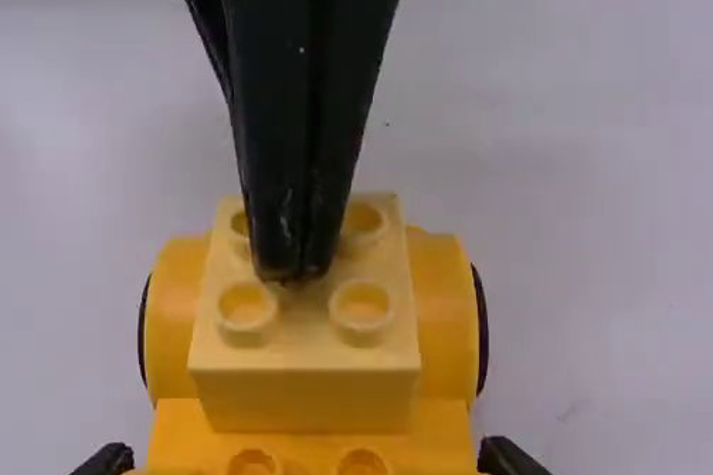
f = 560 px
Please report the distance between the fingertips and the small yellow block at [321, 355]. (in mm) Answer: It measures 30 millimeters.
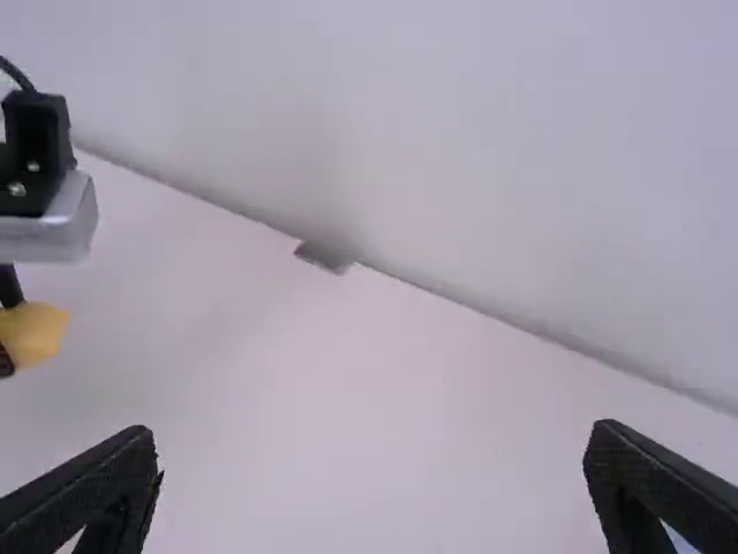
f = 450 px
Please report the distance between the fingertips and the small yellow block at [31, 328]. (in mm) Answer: It measures 243 millimeters.
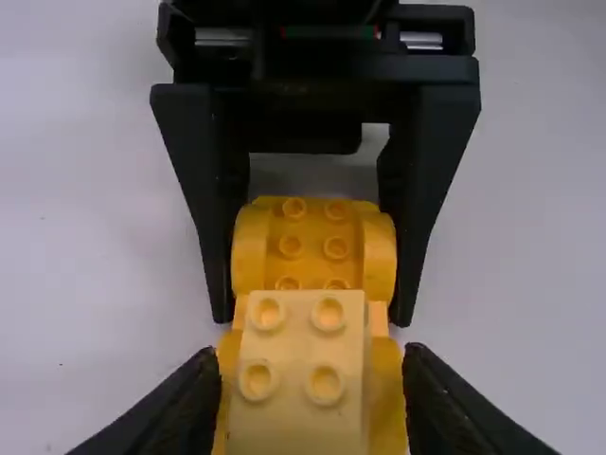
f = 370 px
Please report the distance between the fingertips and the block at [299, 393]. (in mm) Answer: It measures 14 millimeters.
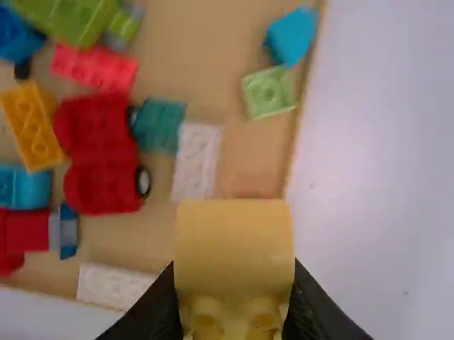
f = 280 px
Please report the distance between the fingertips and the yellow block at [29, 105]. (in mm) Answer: It measures 217 millimeters.
